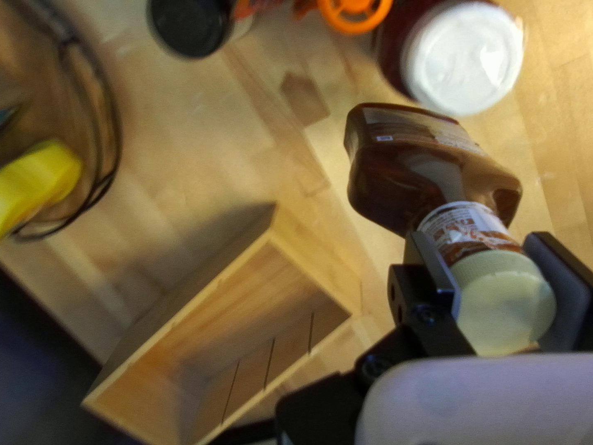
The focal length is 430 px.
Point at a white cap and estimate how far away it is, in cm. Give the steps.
Location: (463, 51)
Edge pixels: (412, 33), (515, 81)
Size in pixels = √((515 - 412)² + (81 - 33)²) = 114 px
Actual size ≈ 5.3 cm
Distance from the camera = focal length · actual size / size in pixels = 430 · 5.3 / 114 = 20.0 cm
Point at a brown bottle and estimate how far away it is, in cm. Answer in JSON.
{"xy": [430, 187], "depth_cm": 17.7}
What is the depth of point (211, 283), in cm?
38.5
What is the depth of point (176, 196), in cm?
42.6
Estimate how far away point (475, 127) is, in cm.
36.4
